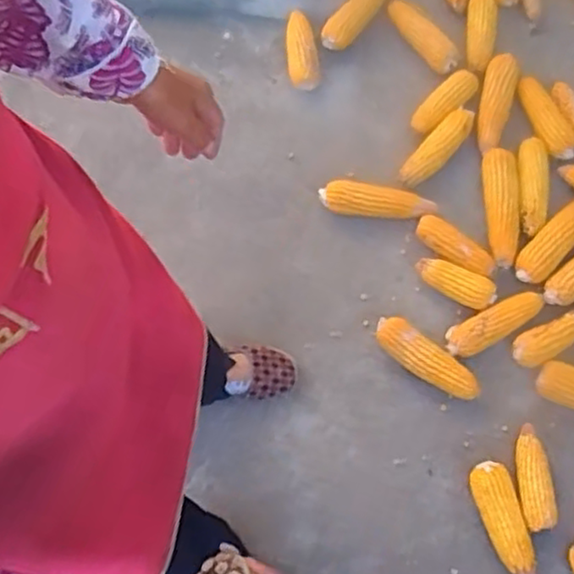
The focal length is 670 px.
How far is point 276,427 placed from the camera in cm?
116.5

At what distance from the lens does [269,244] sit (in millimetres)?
1273

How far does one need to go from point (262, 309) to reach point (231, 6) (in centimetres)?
67.3

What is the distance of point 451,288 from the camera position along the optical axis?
1.16m

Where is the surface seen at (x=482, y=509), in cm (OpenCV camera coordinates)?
(30.4, 34.2, 102.4)

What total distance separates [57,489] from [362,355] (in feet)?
2.35

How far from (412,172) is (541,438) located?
20.66 inches

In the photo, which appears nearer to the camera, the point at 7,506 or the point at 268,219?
the point at 7,506

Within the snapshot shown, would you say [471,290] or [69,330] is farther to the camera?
[471,290]

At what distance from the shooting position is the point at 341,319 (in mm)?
1208

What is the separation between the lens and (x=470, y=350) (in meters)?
1.12

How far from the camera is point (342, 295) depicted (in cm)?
121.6

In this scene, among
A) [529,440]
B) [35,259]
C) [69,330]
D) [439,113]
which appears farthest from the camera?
[439,113]

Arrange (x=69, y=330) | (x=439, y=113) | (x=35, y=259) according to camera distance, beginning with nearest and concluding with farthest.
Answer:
(x=35, y=259) < (x=69, y=330) < (x=439, y=113)

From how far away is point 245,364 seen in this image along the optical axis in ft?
3.85

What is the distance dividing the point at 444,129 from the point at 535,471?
635 mm

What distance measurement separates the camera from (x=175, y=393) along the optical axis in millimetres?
726

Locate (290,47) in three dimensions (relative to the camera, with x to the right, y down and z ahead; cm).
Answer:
(1.1, -49.4, 137.3)

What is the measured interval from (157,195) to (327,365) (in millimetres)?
457

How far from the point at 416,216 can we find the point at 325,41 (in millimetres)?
431

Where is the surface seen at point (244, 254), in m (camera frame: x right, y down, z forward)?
(-0.072, -0.063, 1.281)

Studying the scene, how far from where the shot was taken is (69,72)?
0.52 meters

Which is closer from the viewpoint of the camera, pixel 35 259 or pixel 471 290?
pixel 35 259
